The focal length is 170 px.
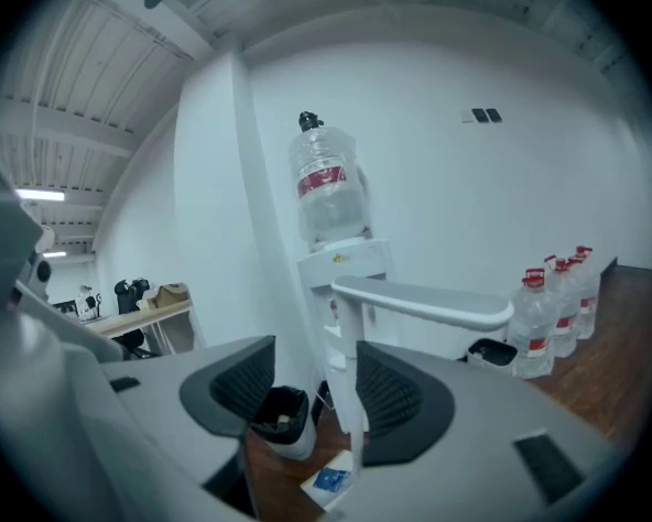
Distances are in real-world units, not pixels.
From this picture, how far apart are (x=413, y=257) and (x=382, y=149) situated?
1.830 ft

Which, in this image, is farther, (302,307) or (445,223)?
(302,307)

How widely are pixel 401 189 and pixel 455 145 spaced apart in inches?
16.28

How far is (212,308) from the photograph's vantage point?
2.335 feet

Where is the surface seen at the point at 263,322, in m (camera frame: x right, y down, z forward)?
(-0.259, 0.259, 0.649)

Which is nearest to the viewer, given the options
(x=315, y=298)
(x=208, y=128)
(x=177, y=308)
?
(x=315, y=298)

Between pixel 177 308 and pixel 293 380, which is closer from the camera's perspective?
pixel 293 380

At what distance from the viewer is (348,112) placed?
0.73 metres

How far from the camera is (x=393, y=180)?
726 mm

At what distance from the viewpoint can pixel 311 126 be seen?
60.4cm

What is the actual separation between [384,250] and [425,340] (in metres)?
0.62

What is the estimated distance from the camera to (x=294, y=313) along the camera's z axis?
798mm

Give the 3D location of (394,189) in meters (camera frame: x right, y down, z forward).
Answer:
(0.333, -0.338, 0.729)

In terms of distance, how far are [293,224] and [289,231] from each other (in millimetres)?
47

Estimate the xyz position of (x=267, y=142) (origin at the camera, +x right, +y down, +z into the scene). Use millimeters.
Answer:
(-349, -714, 830)

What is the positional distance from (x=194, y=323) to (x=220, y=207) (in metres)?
0.97

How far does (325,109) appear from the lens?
2.446 ft

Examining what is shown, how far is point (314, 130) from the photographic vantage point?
0.53 meters

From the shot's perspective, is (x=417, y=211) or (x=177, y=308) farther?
(x=177, y=308)

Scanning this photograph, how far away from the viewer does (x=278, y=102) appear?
793 millimetres

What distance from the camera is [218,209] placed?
25.59 inches

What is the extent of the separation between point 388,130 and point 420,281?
0.78 metres

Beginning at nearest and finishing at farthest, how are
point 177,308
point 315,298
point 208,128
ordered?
point 315,298, point 208,128, point 177,308
